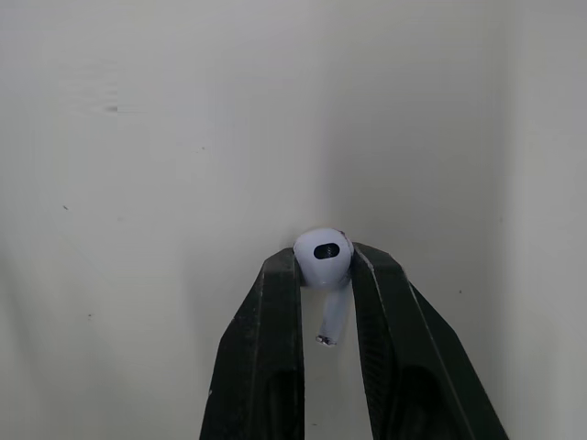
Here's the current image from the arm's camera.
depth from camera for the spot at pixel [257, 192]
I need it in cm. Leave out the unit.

10

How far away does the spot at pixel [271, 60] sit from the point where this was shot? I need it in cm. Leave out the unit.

9

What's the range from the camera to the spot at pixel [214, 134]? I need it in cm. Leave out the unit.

10

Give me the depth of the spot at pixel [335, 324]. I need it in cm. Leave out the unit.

10

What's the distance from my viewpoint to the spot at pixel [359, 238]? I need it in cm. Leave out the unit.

10

